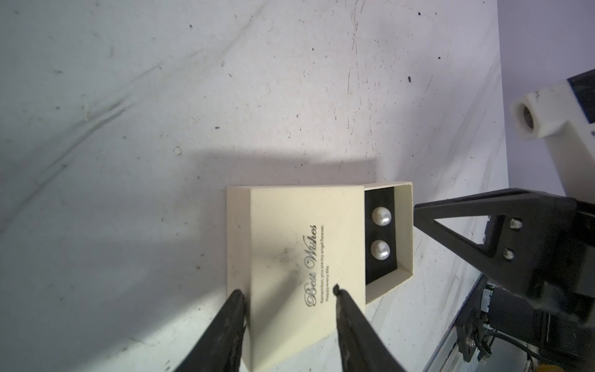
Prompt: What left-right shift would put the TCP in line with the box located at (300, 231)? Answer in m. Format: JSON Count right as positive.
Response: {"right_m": 0.004}

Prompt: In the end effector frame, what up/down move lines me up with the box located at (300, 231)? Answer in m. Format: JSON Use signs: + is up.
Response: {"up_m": 0.018}

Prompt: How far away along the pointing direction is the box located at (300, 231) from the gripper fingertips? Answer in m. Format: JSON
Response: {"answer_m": 0.024}

